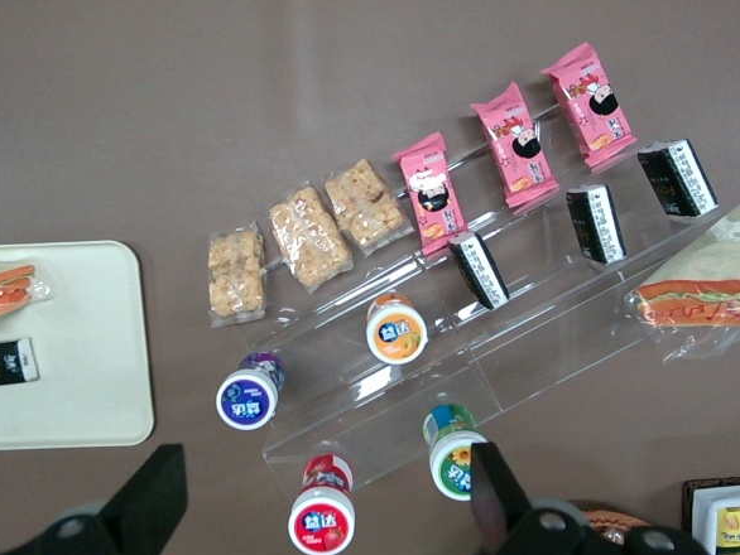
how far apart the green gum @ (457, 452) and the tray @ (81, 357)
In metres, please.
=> Roughly 0.497 m.
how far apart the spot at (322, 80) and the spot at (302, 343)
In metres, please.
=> Roughly 0.325 m.
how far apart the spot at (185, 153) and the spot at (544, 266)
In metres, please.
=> Roughly 0.467 m.
